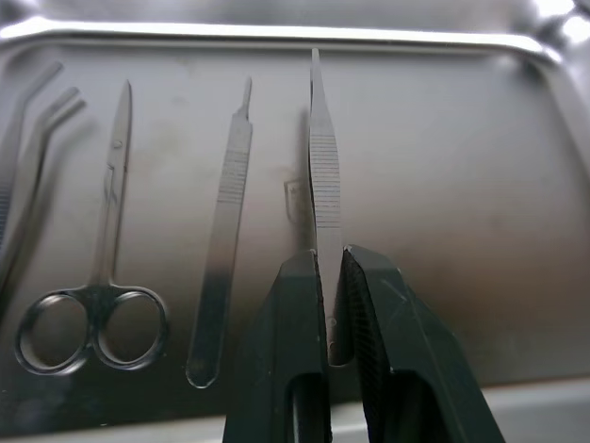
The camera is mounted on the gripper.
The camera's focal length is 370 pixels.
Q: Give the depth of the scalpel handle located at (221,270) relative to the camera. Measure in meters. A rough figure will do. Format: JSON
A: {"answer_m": 0.11}
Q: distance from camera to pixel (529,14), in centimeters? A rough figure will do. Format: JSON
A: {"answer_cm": 16}
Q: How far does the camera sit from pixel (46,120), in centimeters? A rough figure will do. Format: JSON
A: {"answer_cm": 12}
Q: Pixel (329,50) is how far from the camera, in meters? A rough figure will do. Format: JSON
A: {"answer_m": 0.15}
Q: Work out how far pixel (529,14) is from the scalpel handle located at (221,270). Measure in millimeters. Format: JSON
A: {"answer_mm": 170}
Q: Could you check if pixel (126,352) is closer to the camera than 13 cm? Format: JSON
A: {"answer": true}
